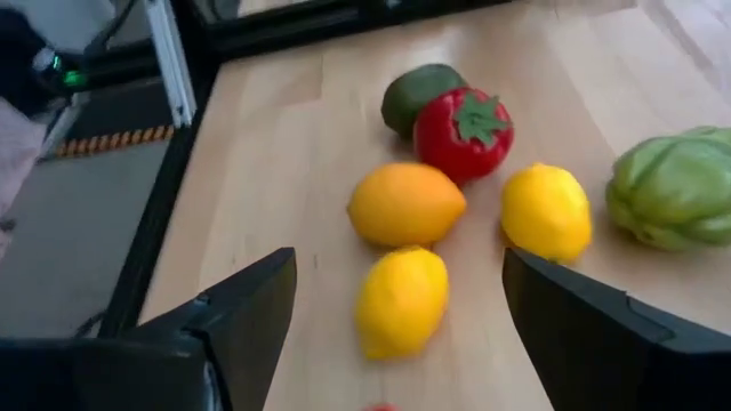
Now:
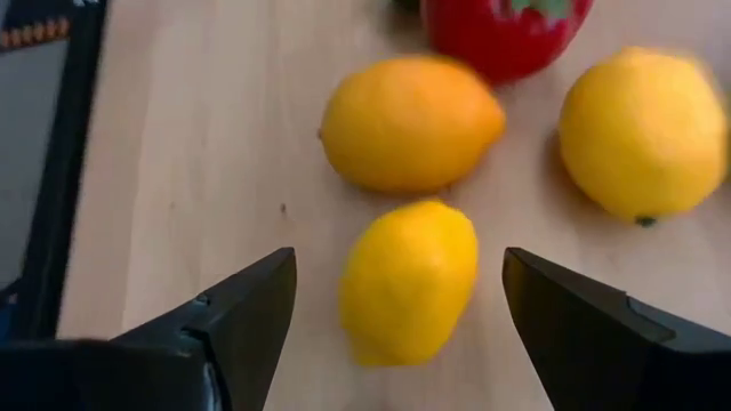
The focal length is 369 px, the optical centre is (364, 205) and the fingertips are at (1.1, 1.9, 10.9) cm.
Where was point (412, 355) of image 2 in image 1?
[405, 344]
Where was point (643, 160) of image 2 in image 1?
[545, 223]
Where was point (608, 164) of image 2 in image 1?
[526, 227]
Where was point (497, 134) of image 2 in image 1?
[460, 211]
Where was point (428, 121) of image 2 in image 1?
[417, 200]
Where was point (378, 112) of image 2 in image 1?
[386, 193]
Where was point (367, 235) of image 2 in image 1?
[375, 267]
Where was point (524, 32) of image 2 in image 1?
[471, 151]
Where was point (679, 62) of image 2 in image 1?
[559, 170]
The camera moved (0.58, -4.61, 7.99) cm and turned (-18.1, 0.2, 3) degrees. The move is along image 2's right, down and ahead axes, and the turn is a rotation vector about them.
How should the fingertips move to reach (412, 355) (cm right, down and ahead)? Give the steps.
In image 1: (405, 344)
Lens distortion: small
Corrected for the turn = (405, 344) rotated by (18.1, -0.2, -3) degrees = (405, 219)
Disparity in y = 219 - 355 = -136 px
Pixels from centre = 219 - 205 = 14 px
Depth = (focal length * move down - pixels from centre * move ahead) / disparity = (369 * (-4.61) - 14 * 7.99) / (-136) = (-1701.09 - 111.86) / (-136) = -1812.95 / (-136) = 13.3 cm
Right of the camera = (x - centre x) * depth / focal length = (412 - 364) * 13.3 / 369 = 1.7 cm
Down from the camera = (y - centre y) * depth / focal length = (355 - 205) * 13.3 / 369 = 5.4 cm
Offset = (right, down, depth) - fingertips = (1.7, 5.4, 13.3) - (1.1, 1.9, 10.9) = (0.6, 3.5, 2.4) cm
Between the fingers? no
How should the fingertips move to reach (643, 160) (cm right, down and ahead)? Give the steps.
In image 1: (545, 223)
Lens distortion: small
Corrected for the turn = (545, 223) rotated by (18.1, -0.2, -3) degrees = (548, 94)
Disparity in x = 548 - 643 = -95 px
Pixels from centre = 548 - 364 = 184 px
Depth = (focal length * move right - pixels from centre * move ahead) / disparity = (369 * 0.58 - 184 * 7.99) / (-95) = (214.02 - 1470.16) / (-95) = -1256.14 / (-95) = 13.2 cm
Right of the camera = (x - centre x) * depth / focal length = (643 - 364) * 13.2 / 369 = 10.0 cm
Down from the camera = (y - centre y) * depth / focal length = (160 - 205) * 13.2 / 369 = -1.6 cm
Offset = (right, down, depth) - fingertips = (10.0, -1.6, 13.2) - (1.1, 1.9, 10.9) = (8.9, -3.5, 2.3) cm
Between the fingers? no
